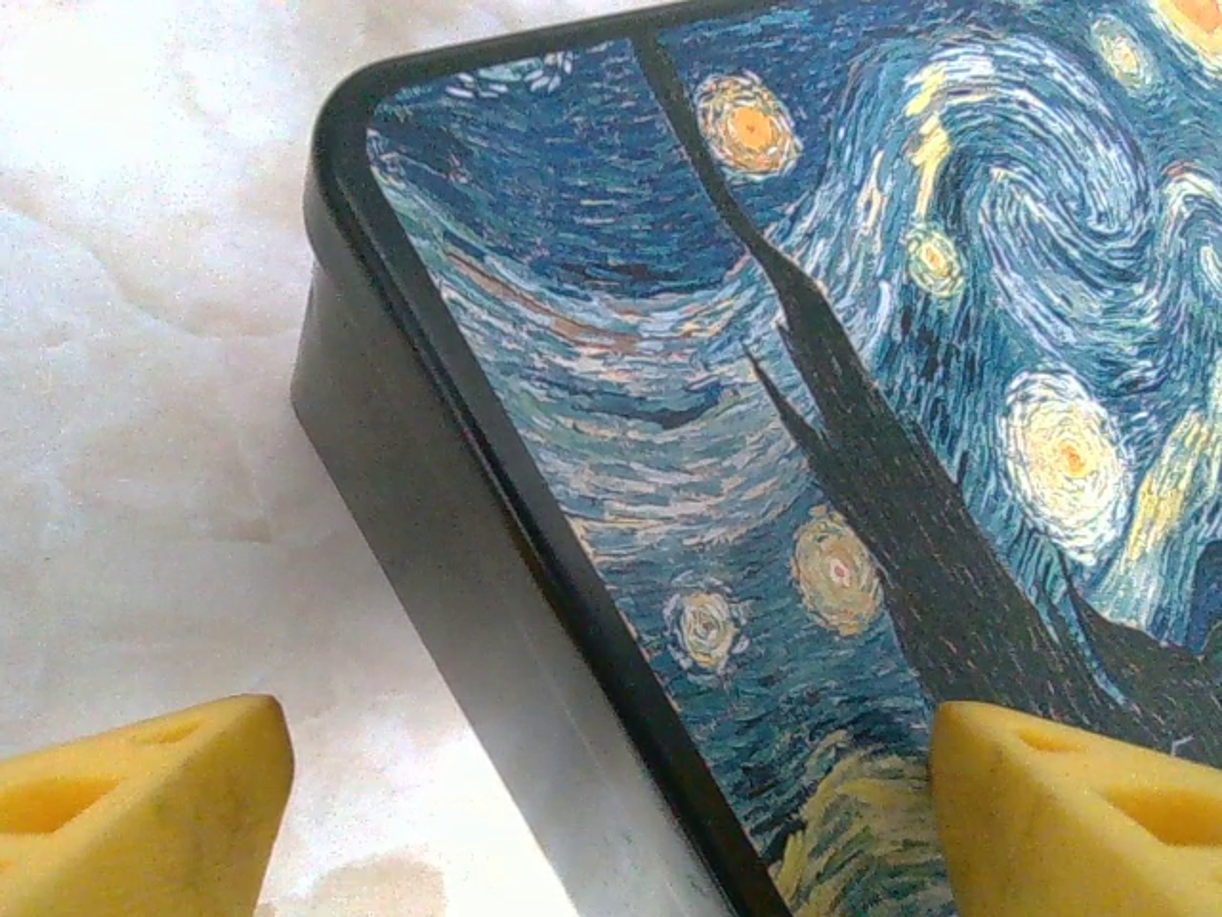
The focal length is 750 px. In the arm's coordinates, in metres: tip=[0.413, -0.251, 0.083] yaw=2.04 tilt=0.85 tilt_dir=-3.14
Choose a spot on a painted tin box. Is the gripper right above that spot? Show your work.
Painted tin box: pixel (760, 344)
Where the gripper would land: (604, 739)
Error right in the image: about 0.016 m
Error up in the image: about 0.051 m
Image right, in the arm's axes = (cos(yaw), sin(yaw)) = (cos(2.04), sin(2.04)) = (-0.452, 0.892)
Image up, in the arm's axes = (-sin(yaw), cos(yaw)) = (-0.892, -0.452)
Move = error right * image right + error up * image up = 0.016 * (-0.452, 0.892) + 0.051 * (-0.892, -0.452) = (-0.053, -0.009) m
Target = tip + move = (0.413, -0.251) + (-0.053, -0.009) = (0.360, -0.260) m
Length of the move = sqrt((-0.053)^2 + (-0.009)^2) = 0.054 m
Lined up (within 0.02 m)? 0.054 >= 0.02, so no
